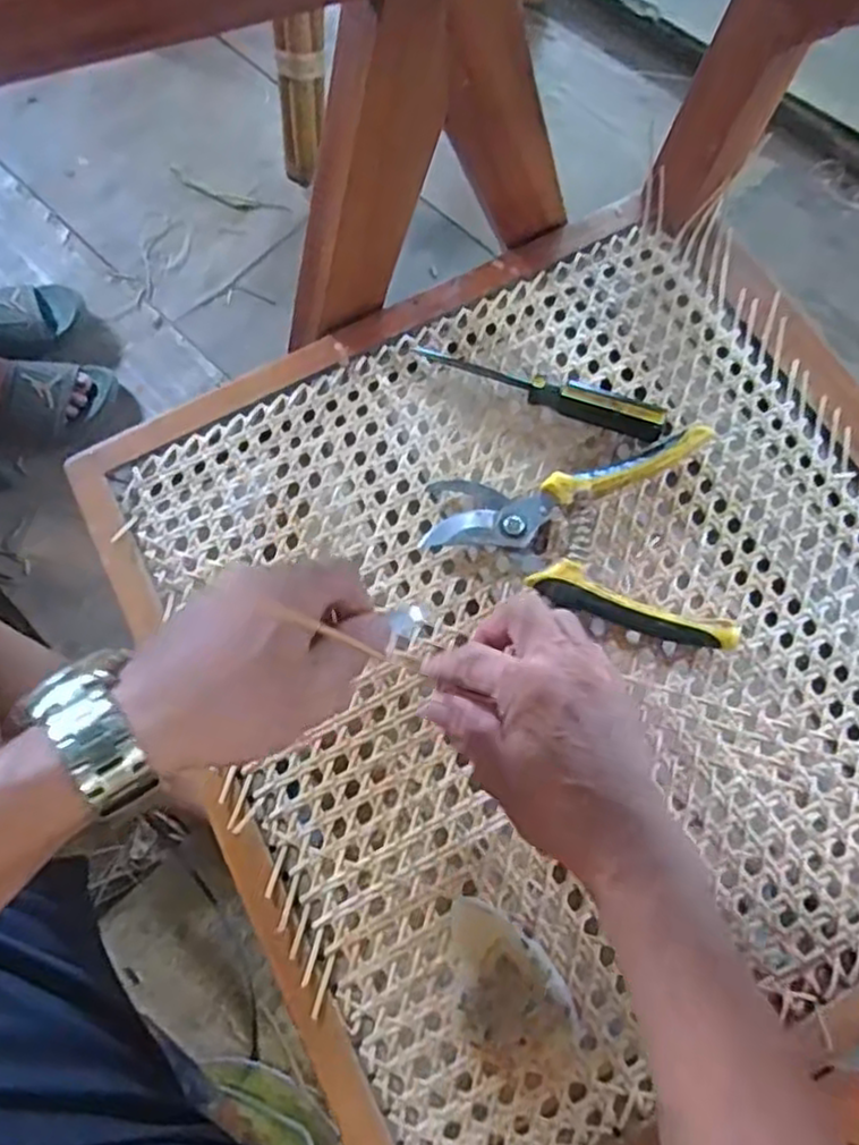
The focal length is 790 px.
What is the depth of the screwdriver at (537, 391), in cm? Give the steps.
Edge pixels: (415, 347), (669, 432)
Actual size parallel to the image plane ≈ 17.3 cm
Size in pixels = √((669 - 415)² + (432 - 347)²) = 268 px
Depth = focal length · actual size / size in pixels = 790 · 17.3 / 268 = 51.0 cm
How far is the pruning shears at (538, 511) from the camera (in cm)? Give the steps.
Edge pixels: (430, 485), (736, 646)
Actual size parallel to the image plane ≈ 20.9 cm
Size in pixels = √((736 - 430)² + (646 - 485)²) = 346 px
Depth = focal length · actual size / size in pixels = 790 · 20.9 / 346 = 47.7 cm
